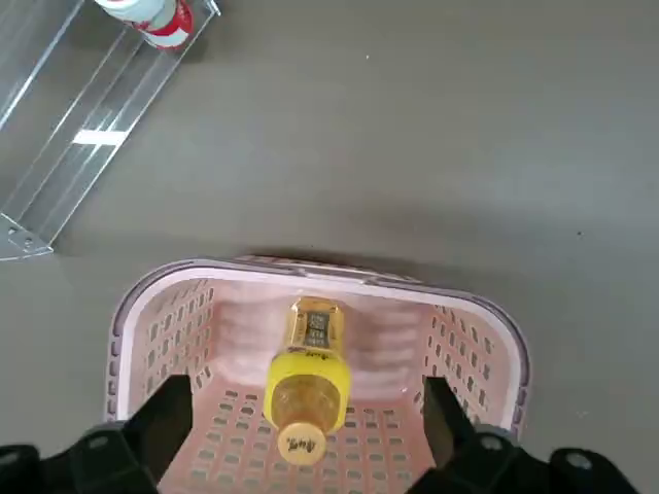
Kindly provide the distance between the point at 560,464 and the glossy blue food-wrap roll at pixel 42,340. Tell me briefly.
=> There isn't a glossy blue food-wrap roll in this view.
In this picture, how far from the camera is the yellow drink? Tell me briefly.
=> Depth: 0.275 metres.
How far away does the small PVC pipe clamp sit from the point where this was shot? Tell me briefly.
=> I can't find the small PVC pipe clamp in this picture.
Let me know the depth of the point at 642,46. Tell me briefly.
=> Around 0.414 metres.
